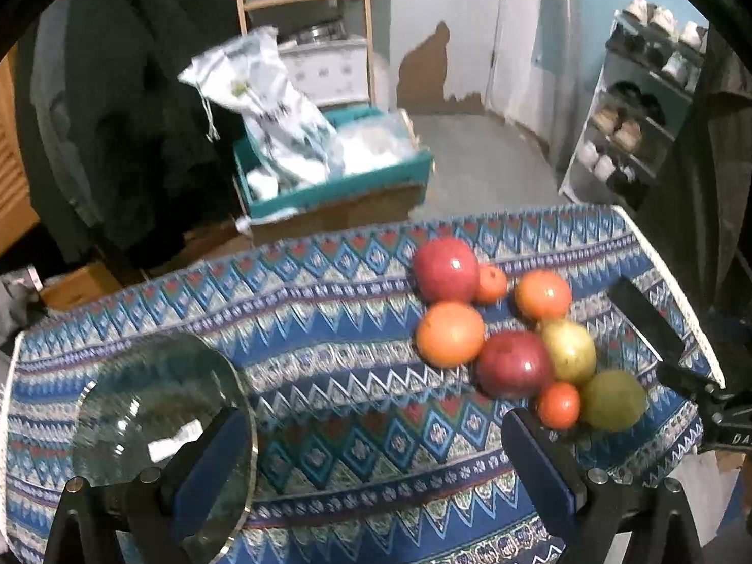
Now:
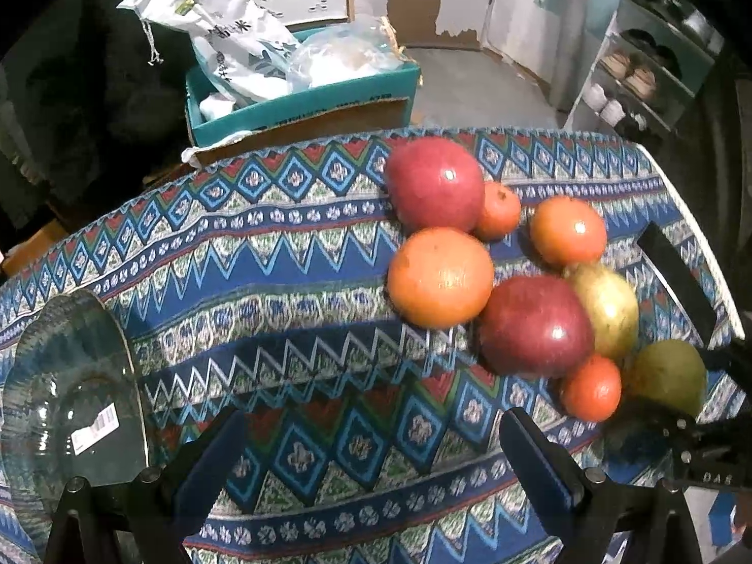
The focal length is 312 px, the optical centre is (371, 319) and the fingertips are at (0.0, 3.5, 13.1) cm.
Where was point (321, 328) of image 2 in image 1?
[373, 367]
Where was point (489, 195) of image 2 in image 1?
[484, 276]
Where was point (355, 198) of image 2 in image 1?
[390, 277]
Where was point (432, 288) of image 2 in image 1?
[444, 341]
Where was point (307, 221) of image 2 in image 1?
[357, 294]
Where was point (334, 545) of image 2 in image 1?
[381, 511]
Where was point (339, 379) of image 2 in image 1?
[385, 400]
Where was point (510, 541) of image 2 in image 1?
[505, 513]
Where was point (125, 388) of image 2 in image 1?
[210, 407]
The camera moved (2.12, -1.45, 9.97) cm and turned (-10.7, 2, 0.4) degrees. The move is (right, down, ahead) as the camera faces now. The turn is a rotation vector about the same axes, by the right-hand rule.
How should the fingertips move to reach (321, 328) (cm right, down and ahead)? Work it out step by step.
In image 1: (373, 367)
Lens distortion: small
Without the rotation = (373, 367) rotated by (10.7, -2, -0.4) degrees = (362, 308)
Shift in x = 362 − 321 = 41 px
Pixels from centre = 362 − 371 = -9 px
Depth = (focal length × move right − pixels from centre × move ahead) / shift = (312 × 2.12 − (-9) × 9.97) / 41 = (661.44 − (-89.73)) / 41 = 751.17 / 41 = 18.3 cm
Right of the camera = (x − centre x) × depth / focal length = (321 − 371) × 18.3 / 312 = -2.9 cm
Down from the camera = (y − centre y) × depth / focal length = (328 − 319) × 18.3 / 312 = 0.5 cm
From the fingertips = (right, down, depth) − fingertips = (-2.9, 0.5, 18.3) − (0.0, 3.5, 13.1) = (-2.9, -3.0, 5.2) cm
Between the fingers? no
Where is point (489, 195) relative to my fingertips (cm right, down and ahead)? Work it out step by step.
In image 1: (484, 276)
Lens distortion: too large to triangulate
Depth by eye ≈ 20.2 cm
Right of the camera ≈ 8.6 cm
Down from the camera ≈ -9.0 cm
From the fingertips = (right, down, depth) − fingertips = (8.6, -9.0, 20.2) − (0.0, 3.5, 13.1) = (8.6, -12.5, 7.1) cm
Between the fingers? no
